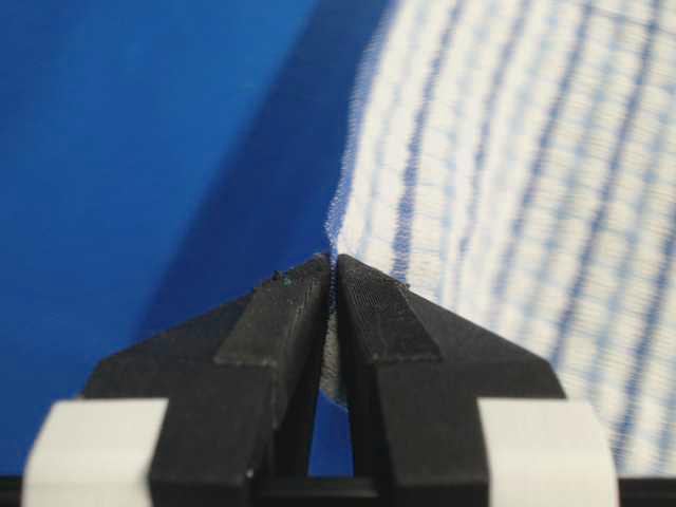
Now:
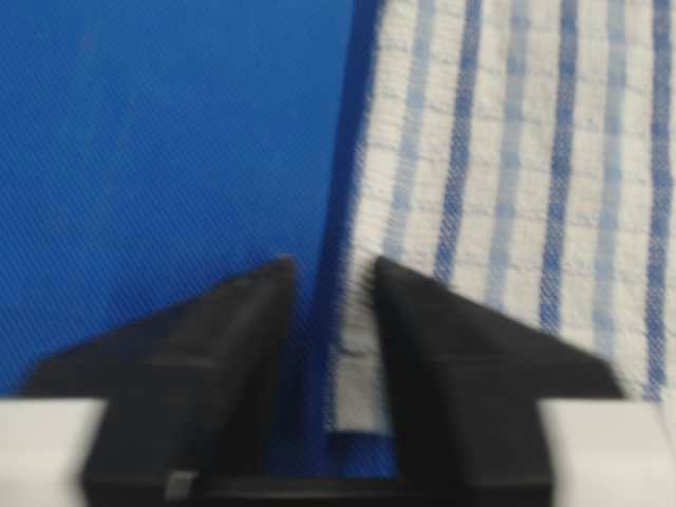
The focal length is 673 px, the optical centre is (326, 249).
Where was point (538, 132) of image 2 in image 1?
out of view
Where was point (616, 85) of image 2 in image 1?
out of view
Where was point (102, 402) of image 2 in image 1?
on the gripper
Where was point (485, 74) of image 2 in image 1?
out of view
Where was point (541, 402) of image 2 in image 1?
on the gripper
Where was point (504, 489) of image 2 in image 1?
on the gripper
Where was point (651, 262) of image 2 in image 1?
out of view
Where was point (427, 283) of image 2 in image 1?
on the gripper
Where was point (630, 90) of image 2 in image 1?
out of view
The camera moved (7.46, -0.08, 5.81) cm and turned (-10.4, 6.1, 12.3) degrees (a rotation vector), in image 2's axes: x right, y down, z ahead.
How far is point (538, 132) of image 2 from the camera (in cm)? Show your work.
Match in image 1: out of view, so can't triangulate
Depth by eye ~ 18.0 cm
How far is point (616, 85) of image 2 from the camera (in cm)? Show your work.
Match in image 1: out of view, so can't triangulate
Depth by eye ~ 18.4 cm
